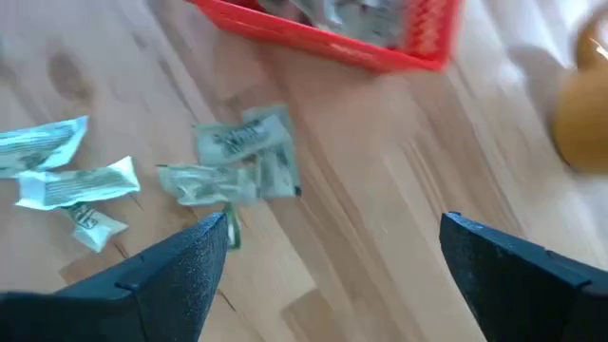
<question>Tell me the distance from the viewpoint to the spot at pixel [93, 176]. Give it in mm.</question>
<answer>181 millimeters.</answer>
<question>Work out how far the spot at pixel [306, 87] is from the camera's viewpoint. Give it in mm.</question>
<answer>217 millimeters.</answer>
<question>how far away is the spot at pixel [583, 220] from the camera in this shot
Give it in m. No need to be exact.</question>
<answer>0.26 meters.</answer>
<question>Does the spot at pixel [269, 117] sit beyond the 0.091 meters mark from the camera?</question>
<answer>Yes.</answer>
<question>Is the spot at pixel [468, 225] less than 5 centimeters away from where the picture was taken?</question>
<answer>No.</answer>
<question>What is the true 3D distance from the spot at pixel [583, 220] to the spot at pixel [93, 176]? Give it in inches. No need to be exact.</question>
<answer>15 inches.</answer>
